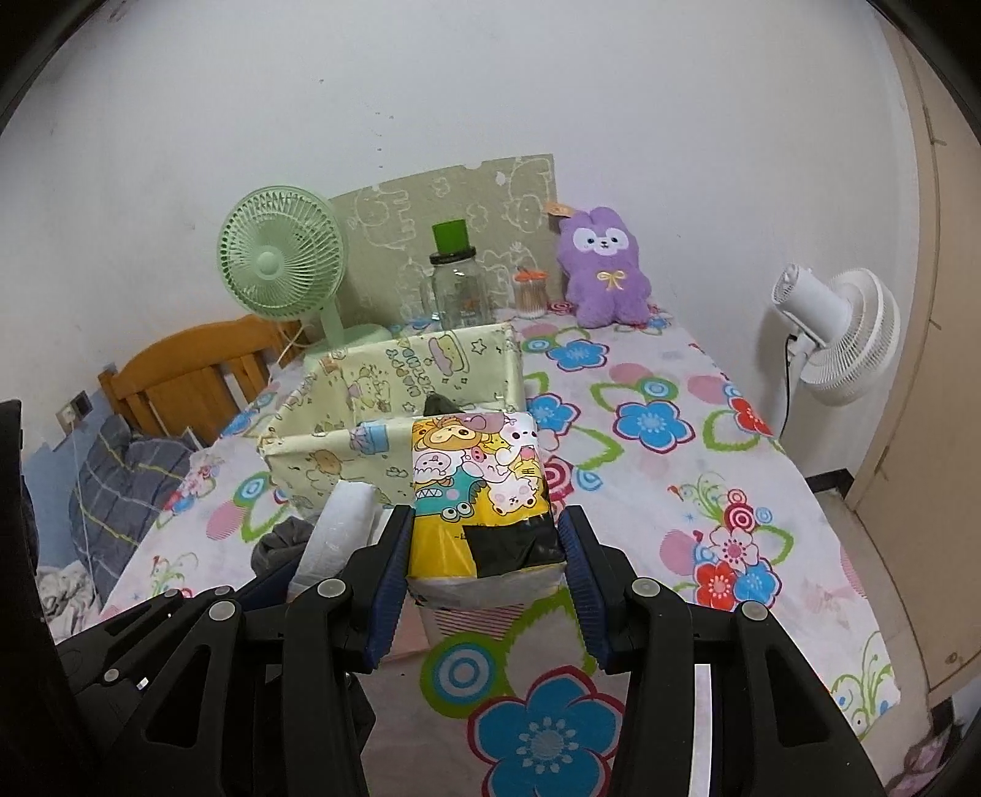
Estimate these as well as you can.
If someone looks at this photo as it is, which side, left or right, should they search for the green desk fan? Return JSON. -> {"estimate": "left"}
Using a depth slice that isolates whichever of the purple plush rabbit and the yellow cartoon-animal tissue pack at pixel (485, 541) is nearer, would the slice contain the yellow cartoon-animal tissue pack? Return JSON. -> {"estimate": "yes"}
Sweeping your eyes across the image from left to right, which do you reach first, the yellow bow or the green desk fan? Return JSON. -> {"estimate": "the green desk fan"}
A scan reads the image's pixels row by row starting from the bottom. Which does it reach first, the yellow bow or the yellow cartoon-animal tissue pack? Return JSON. -> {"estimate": "the yellow cartoon-animal tissue pack"}
